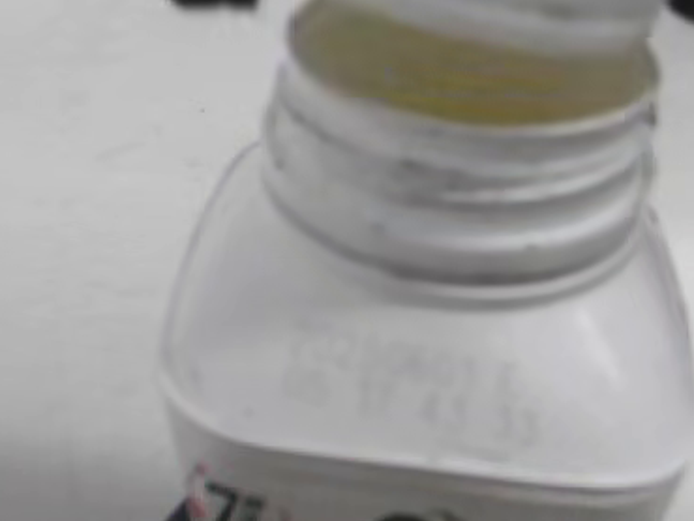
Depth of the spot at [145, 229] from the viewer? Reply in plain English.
From the lens, the spot at [145, 229] is about 25.1 cm away.
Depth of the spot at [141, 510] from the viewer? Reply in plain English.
From the lens, the spot at [141, 510] is about 18.1 cm away.
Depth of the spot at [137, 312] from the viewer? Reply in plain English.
From the lens, the spot at [137, 312] is about 22.5 cm away.
